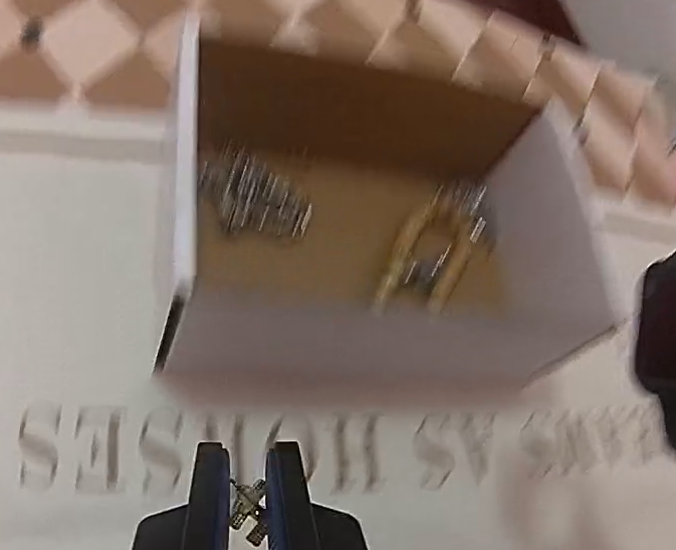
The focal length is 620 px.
Question: As seen in the photo, which lies farther from the camera: point 425,467 or point 255,145?
(a) point 255,145 (b) point 425,467
Answer: (a) point 255,145

Question: Camera distance of point 609,549?
(a) 10.7 in (b) 20.3 in
Answer: (a) 10.7 in

Question: how far point 155,396 from point 631,184
(a) 22.7 in (b) 14.3 in
Answer: (b) 14.3 in

Question: If I'm looking through this camera, how far away is point 155,396?
(a) 8.9 in (b) 13.3 in
Answer: (a) 8.9 in

Question: If you stretched a string from point 408,178 straight to point 609,549, how long would it be?
(a) 8.7 in (b) 27.6 in (c) 49.1 in (d) 15.5 in
Answer: (a) 8.7 in

Question: what is distance of point 631,184 to the camera
(a) 46.1 in (b) 16.4 in (c) 27.5 in (d) 9.8 in
Answer: (b) 16.4 in

